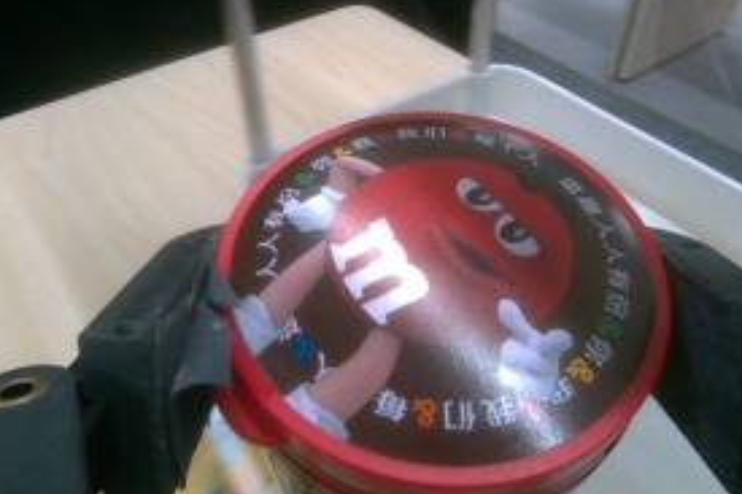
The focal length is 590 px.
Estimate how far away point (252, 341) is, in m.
0.077
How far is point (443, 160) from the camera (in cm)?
9.6
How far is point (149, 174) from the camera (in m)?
0.424
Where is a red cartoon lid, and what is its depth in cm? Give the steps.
Location: (441, 263)
Opposite edges: (241, 300), (667, 300)
Size in pixels = 667 − 241 = 426 px
Physical size ≈ 5.9 cm
Depth = focal length × physical size ÷ size in pixels = 590 × 5.9 ÷ 426 = 8.2 cm
